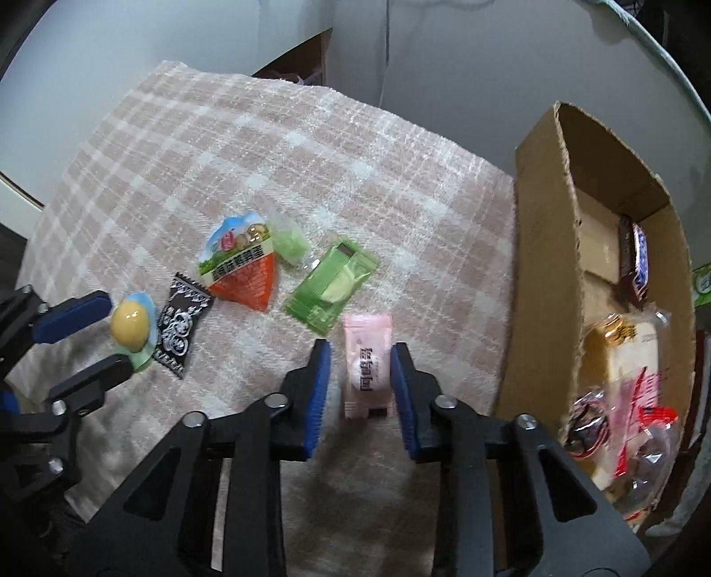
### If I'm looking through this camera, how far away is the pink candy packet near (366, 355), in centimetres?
11.9 centimetres

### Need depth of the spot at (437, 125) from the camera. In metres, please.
0.535 metres

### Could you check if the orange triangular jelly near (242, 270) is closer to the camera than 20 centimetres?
yes

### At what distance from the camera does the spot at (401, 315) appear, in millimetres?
127 millimetres

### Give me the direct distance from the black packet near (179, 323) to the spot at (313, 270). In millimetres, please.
71 millimetres

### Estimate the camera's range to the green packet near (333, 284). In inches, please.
4.9 inches

